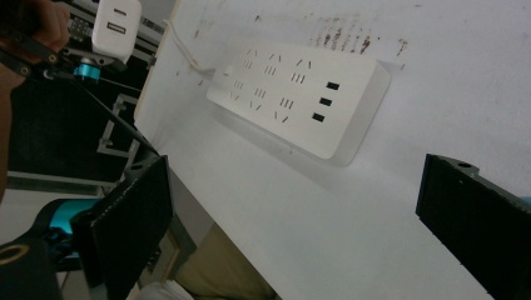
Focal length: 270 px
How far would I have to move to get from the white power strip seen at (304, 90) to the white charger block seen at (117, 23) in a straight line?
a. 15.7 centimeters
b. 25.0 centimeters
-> a. 15.7 centimeters
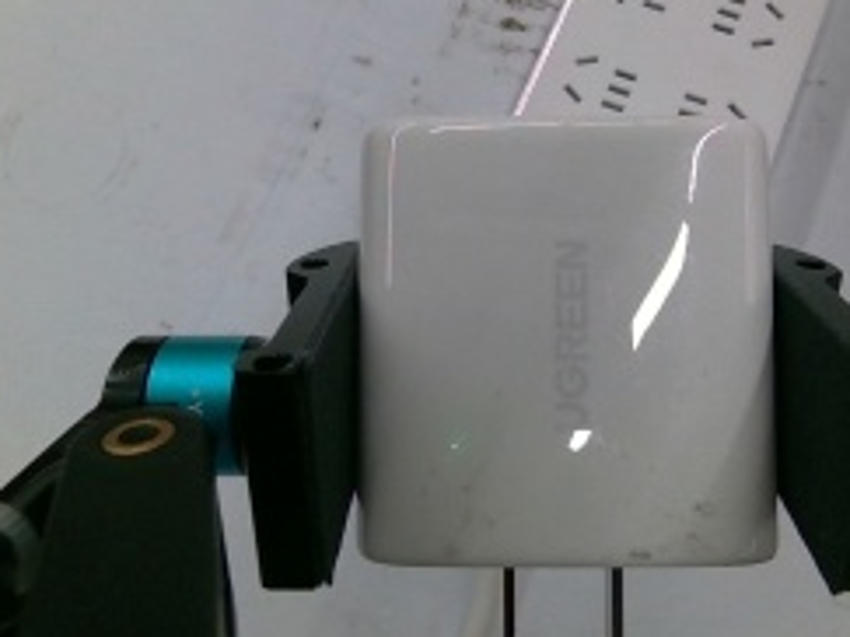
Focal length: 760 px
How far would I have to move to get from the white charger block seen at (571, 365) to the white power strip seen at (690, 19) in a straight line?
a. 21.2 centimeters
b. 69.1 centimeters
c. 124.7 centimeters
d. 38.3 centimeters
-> a. 21.2 centimeters
